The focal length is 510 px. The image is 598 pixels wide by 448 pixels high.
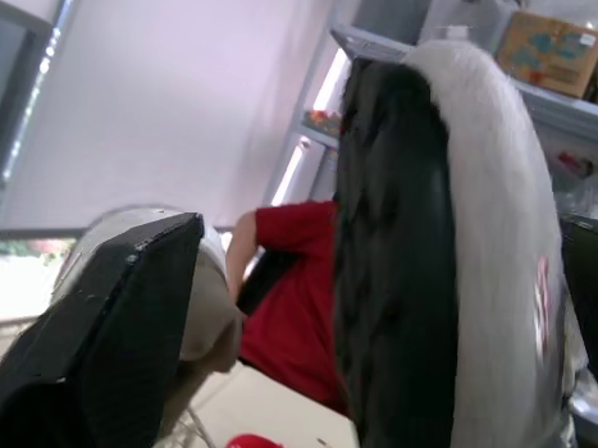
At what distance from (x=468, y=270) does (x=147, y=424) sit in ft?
0.18

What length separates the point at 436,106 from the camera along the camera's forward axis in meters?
0.09

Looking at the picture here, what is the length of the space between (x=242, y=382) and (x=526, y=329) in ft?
2.42

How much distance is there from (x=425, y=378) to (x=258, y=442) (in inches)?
21.46

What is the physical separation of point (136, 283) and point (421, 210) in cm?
4.4

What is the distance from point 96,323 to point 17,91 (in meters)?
1.05

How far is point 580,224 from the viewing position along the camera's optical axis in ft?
0.26

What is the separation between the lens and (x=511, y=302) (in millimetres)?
75

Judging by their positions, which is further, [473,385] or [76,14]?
[76,14]

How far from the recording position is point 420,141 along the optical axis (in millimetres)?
83

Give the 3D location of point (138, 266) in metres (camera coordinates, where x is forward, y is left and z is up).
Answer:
(0.075, 0.023, -0.006)

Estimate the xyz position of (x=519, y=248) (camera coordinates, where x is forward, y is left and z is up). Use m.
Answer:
(0.076, -0.034, -0.004)

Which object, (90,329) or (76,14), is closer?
(90,329)

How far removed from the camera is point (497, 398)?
0.246ft

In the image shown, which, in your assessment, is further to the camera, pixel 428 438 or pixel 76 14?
pixel 76 14

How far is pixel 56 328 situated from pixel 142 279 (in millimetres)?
14

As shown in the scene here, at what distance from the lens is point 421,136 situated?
0.08m

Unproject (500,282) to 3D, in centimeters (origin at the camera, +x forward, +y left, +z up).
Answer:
(7.6, -3.1, -0.9)

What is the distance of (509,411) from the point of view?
75 millimetres

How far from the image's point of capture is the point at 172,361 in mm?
90

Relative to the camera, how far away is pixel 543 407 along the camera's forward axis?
0.258 feet
